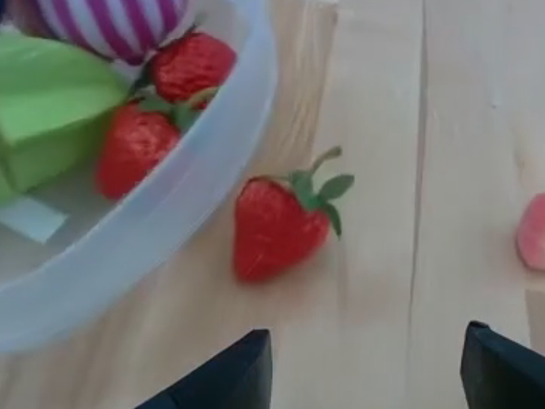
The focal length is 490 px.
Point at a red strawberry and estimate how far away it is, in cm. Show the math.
Position in the image: (192, 63)
Edge pixels: (154, 84), (230, 46)
Apparent size = sqrt((230 - 154)**2 + (84 - 46)**2) = 85 px
True size ~ 3.1 cm
Depth = focal length * true size / apparent size = 490 * 3.1 / 85 = 17.9 cm
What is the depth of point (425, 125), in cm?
21.4
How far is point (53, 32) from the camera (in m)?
0.158
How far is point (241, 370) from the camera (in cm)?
8.2
